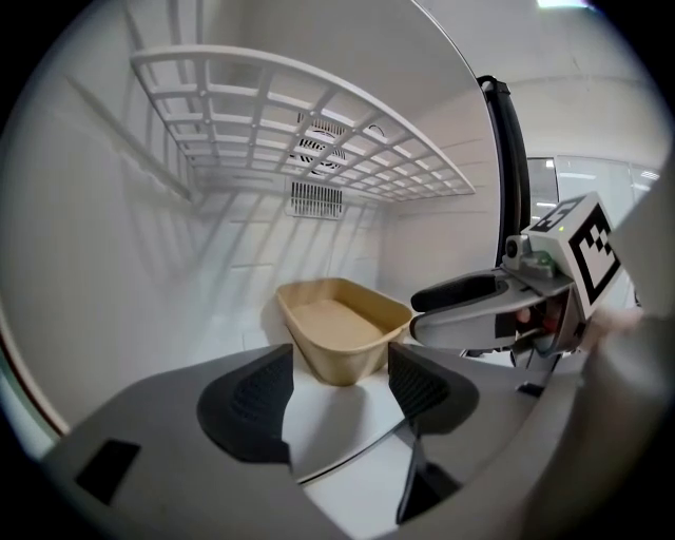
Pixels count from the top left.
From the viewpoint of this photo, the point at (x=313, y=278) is 10 in away.
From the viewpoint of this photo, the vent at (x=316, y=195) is 9 in away.
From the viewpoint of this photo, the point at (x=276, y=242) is 9 in away.
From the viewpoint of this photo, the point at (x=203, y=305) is 7 in away.
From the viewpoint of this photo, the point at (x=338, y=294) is 11 in away.
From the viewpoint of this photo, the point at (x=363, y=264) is 12 in away.
